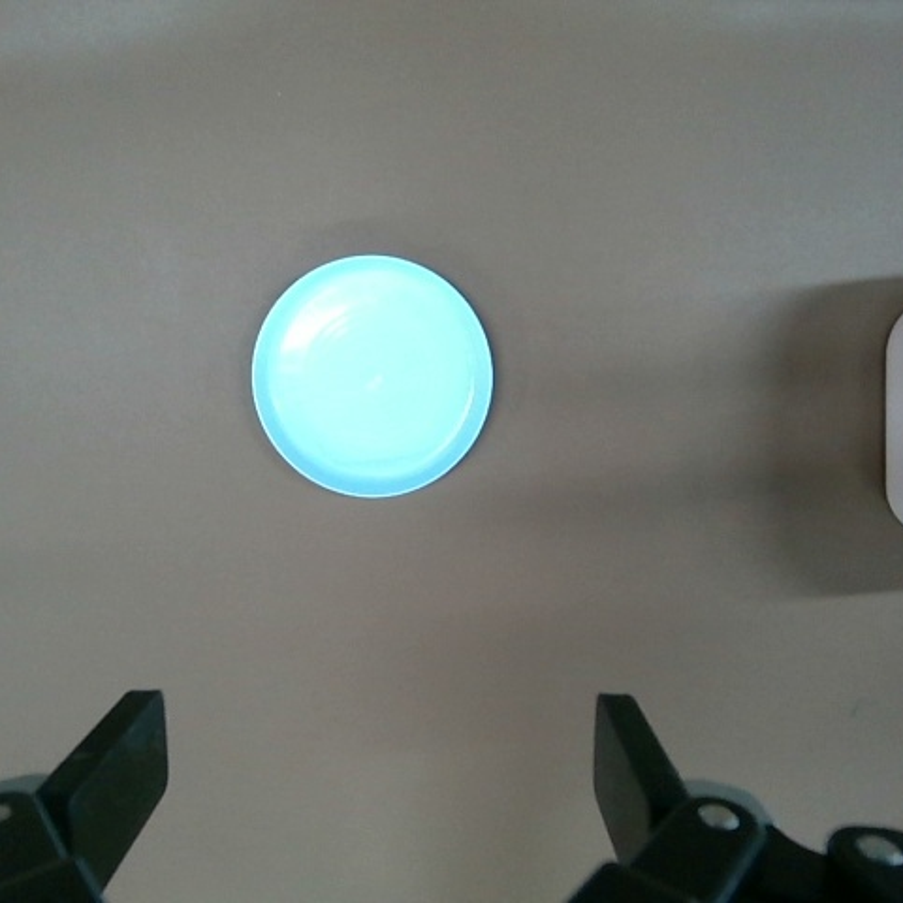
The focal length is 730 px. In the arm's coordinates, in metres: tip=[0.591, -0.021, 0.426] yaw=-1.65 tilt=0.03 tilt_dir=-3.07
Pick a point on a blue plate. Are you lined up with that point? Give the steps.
Blue plate: pixel (371, 358)
Where the gripper would land: (410, 475)
Error right in the image ≈ -0.029 m
Error up in the image ≈ 0.093 m
Image right, in the arm's axes = (cos(yaw), sin(yaw)) = (cos(-1.65), sin(-1.65)) = (-0.079, -0.997)
Image up, in the arm's axes = (-sin(yaw), cos(yaw)) = (0.997, -0.079)
Move = error right · image right + error up · image up = -0.029 · (-0.079, -0.997) + 0.093 · (0.997, -0.079) = (0.095, 0.022) m
Target = tip + move = (0.591, -0.021) + (0.095, 0.022) = (0.686, 0.001) m
Length of the move = √(0.095² + 0.022²) = 0.098 m
Lined up (within 0.02 m)? 0.098 ≥ 0.02, so no
